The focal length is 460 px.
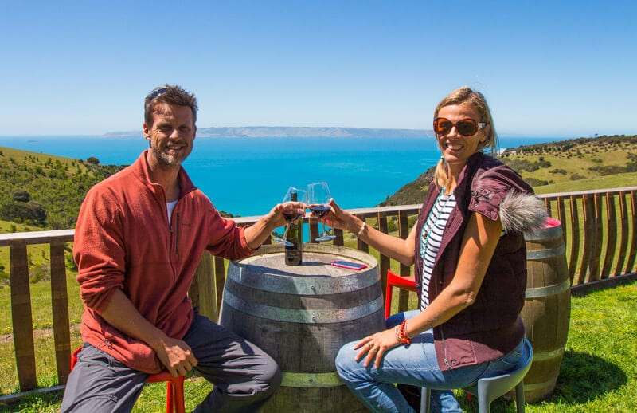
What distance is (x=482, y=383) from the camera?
2271mm

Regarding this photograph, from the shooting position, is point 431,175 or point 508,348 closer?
point 508,348

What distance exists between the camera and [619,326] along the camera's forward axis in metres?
5.16

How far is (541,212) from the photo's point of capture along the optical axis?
2141mm

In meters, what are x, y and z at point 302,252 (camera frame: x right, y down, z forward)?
(-0.11, 0.30, 3.04)

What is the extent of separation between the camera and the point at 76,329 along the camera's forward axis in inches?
259

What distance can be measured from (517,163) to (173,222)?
5040 centimetres

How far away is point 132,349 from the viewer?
230 cm

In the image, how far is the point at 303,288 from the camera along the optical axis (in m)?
2.33

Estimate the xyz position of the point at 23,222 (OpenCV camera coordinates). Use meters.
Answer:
(-28.41, 1.57, 43.91)

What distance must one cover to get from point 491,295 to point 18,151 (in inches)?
3682

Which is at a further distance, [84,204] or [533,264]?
[533,264]

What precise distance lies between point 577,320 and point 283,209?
13.8 feet

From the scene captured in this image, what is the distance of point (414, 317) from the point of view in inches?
92.1

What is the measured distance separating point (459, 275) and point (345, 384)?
82 centimetres

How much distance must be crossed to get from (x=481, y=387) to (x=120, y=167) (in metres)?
76.0

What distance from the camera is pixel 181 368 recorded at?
7.75ft

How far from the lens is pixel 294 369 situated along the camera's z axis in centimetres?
235

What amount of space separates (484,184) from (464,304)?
59 centimetres

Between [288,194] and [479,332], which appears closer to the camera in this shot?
[479,332]

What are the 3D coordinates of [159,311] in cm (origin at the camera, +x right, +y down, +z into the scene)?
(-89, 58, 255)
